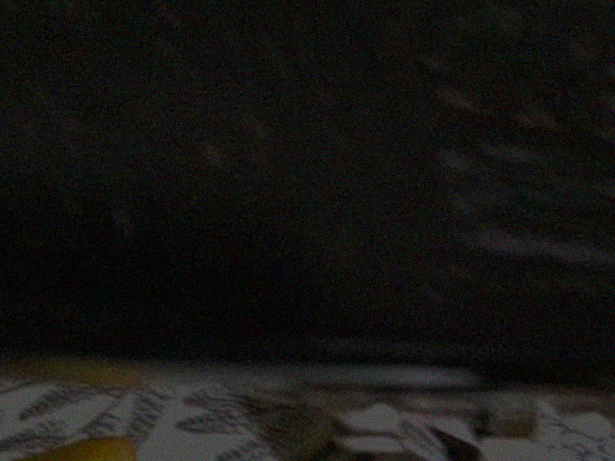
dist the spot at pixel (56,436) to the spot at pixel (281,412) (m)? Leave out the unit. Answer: 0.033
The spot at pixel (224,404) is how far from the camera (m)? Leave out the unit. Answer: 0.120
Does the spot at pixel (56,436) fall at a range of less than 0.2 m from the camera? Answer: Yes.
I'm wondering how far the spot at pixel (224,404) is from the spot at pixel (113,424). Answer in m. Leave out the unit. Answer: 0.016
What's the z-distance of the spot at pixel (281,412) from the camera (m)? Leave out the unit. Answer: 0.122
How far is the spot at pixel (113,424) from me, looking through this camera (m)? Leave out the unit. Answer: 0.115
